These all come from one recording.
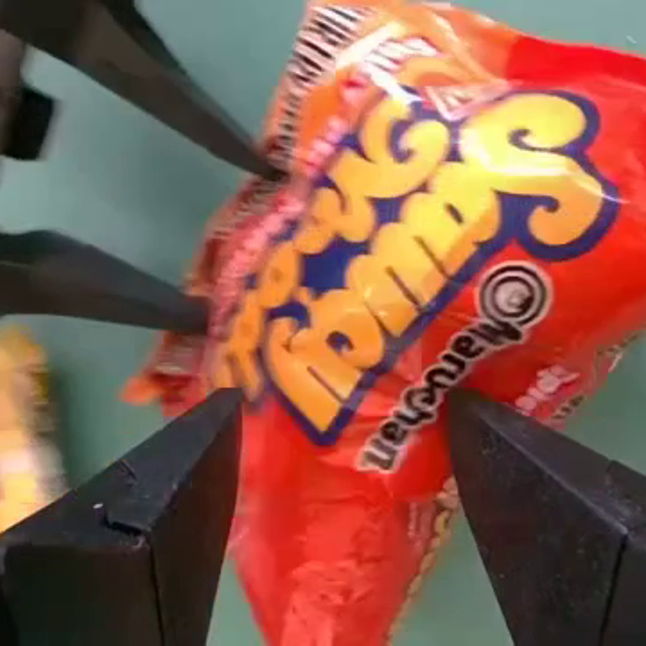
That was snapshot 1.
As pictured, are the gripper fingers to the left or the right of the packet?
left
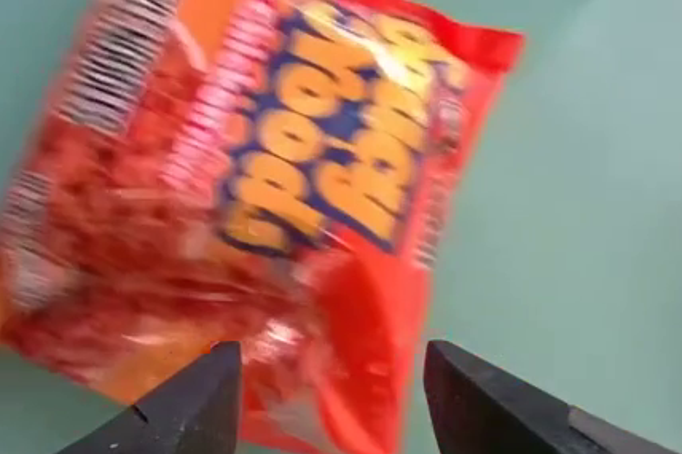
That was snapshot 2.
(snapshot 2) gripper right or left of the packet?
right
